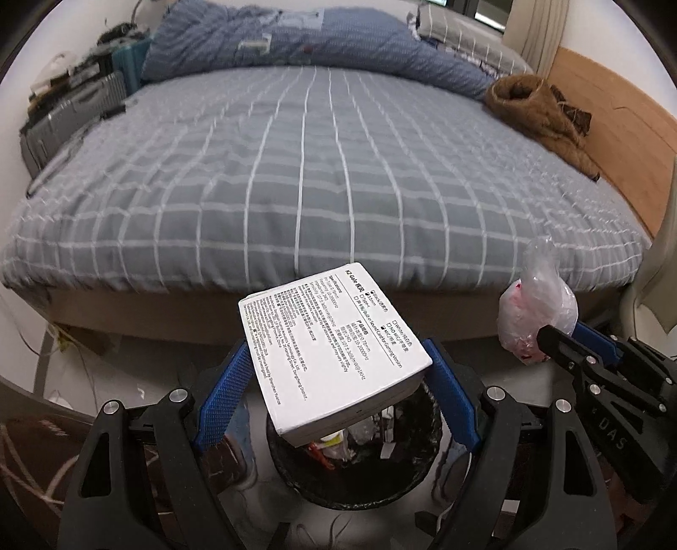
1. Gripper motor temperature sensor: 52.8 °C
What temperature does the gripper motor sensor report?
52.8 °C
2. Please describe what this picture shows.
The picture shows a bedroom with a bed under a grey checked cover, while a gripper in the foreground holds a white printed box above a black-lined trash bin.
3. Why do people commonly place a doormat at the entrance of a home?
A doormat allows people to wipe dirt and moisture from their shoes before entering.
4. Find the distance between the white printed box at (334, 351) and the plastic bag at (538, 305).
125 millimetres
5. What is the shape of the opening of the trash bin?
Round
